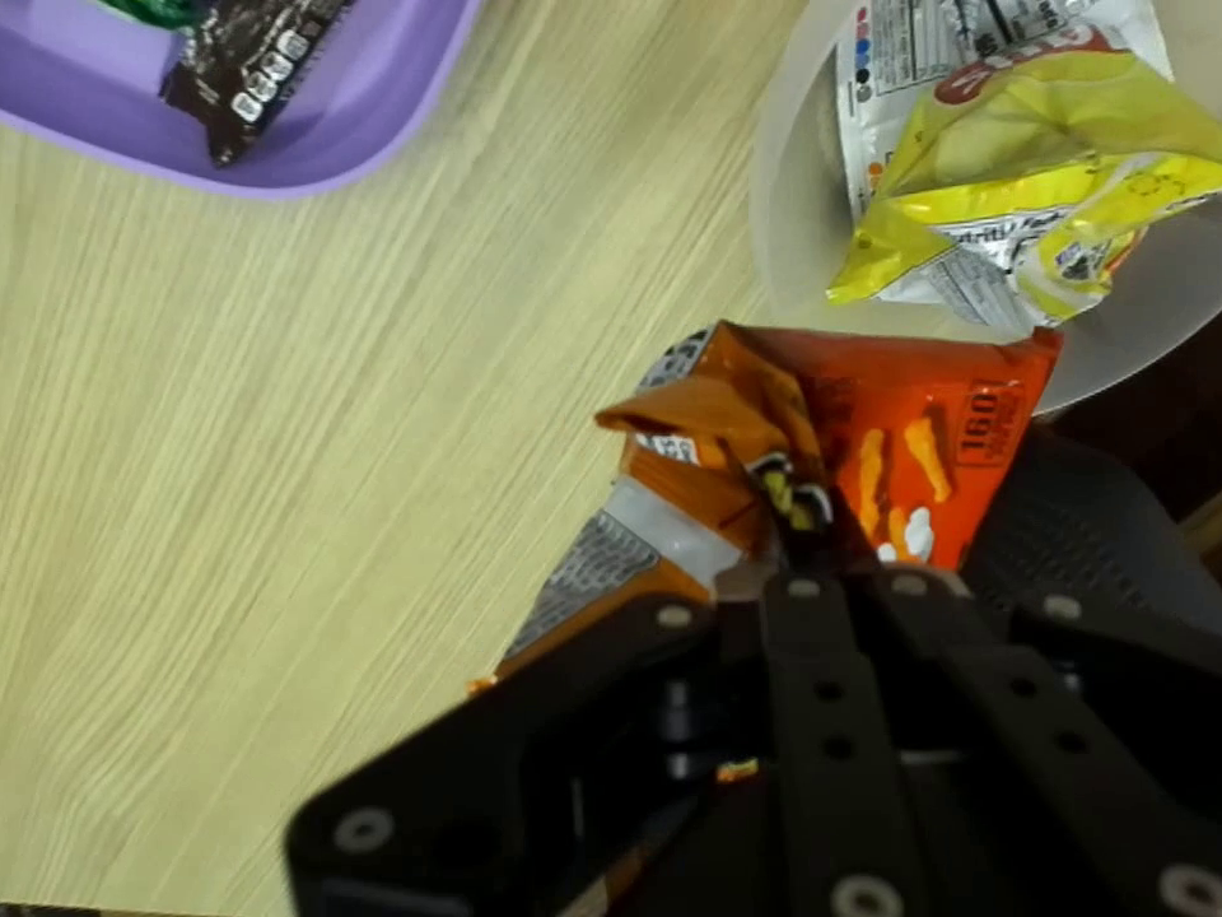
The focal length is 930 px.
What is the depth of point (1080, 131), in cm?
25.5
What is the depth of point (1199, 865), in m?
0.07
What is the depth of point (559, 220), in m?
0.37
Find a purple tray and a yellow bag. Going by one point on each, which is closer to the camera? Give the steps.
Purple tray: at (51, 65), depth ≈ 29.6 cm
Yellow bag: at (1059, 148), depth ≈ 25.2 cm
Depths: 25.2 < 29.6
Closer to the camera: yellow bag
